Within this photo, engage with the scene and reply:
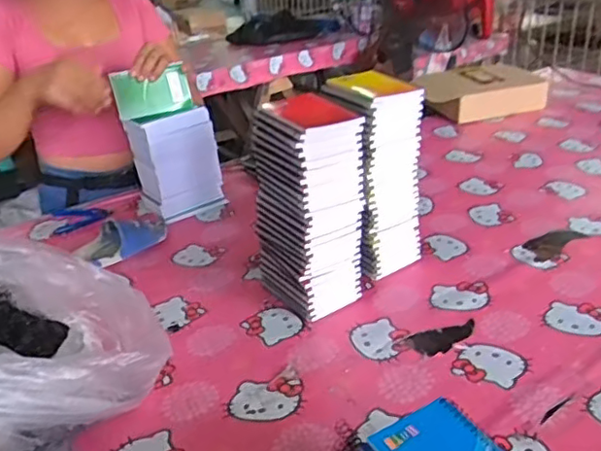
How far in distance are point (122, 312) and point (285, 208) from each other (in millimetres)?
247

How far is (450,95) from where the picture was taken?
63.46 inches

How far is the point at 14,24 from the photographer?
1.226 m

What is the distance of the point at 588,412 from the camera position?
0.667 m

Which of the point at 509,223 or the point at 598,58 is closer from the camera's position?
the point at 509,223

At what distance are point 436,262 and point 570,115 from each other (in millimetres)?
813

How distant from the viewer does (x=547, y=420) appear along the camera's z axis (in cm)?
66.0

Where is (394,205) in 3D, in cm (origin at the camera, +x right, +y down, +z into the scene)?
(14.1, -3.0, 90.2)

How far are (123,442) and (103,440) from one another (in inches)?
1.07

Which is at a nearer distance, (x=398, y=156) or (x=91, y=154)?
(x=398, y=156)

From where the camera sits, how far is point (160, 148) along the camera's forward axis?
113.4 centimetres

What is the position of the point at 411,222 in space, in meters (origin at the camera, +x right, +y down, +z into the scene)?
(0.172, -0.005, 0.931)

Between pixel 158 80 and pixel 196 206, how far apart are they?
0.826 ft

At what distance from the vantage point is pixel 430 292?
2.965 feet

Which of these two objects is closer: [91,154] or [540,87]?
[91,154]

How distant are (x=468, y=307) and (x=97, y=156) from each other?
2.954ft

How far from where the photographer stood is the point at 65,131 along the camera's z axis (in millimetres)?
1348

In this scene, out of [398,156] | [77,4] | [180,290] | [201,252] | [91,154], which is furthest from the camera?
[91,154]

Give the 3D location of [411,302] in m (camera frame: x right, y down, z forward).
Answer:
(0.161, 0.112, 0.875)

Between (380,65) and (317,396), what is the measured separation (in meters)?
2.095

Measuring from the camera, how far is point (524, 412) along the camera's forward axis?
0.671 m

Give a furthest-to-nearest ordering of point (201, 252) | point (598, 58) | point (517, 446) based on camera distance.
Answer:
point (598, 58), point (201, 252), point (517, 446)

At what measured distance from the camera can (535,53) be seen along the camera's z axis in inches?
86.59
